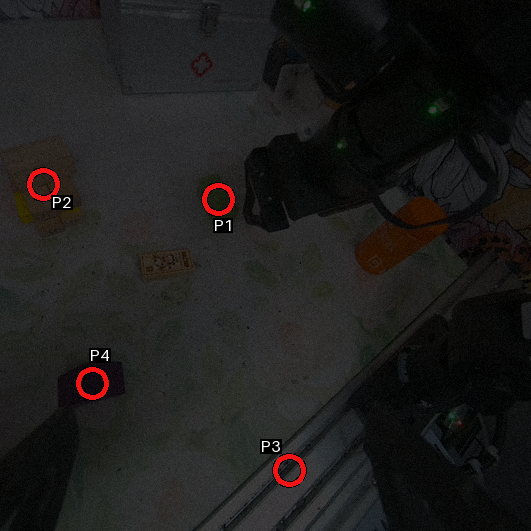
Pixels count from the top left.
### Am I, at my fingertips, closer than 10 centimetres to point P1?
no

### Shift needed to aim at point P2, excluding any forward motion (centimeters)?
left 19.0, up 0.7

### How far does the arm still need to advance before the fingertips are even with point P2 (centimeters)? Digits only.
25.9

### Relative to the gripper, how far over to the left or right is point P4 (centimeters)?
left 11.4

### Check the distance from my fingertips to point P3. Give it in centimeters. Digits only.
25.9

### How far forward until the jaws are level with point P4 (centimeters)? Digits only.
12.9

